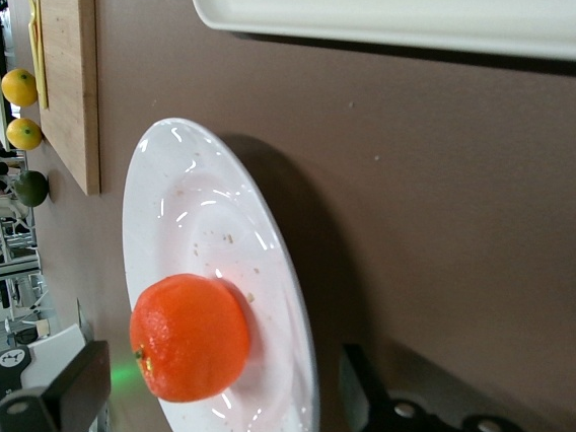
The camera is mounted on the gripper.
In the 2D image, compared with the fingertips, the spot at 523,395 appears lower.
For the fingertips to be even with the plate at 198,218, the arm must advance 9.7 cm.
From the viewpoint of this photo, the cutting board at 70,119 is 50.5 cm away.
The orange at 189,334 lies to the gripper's left.
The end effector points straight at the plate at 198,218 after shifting 2.4 cm left and 4.3 cm up.
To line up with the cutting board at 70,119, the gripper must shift left.
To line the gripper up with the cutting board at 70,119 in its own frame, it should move 22.4 cm left and 13.6 cm up.
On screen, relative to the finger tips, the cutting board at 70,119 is higher.
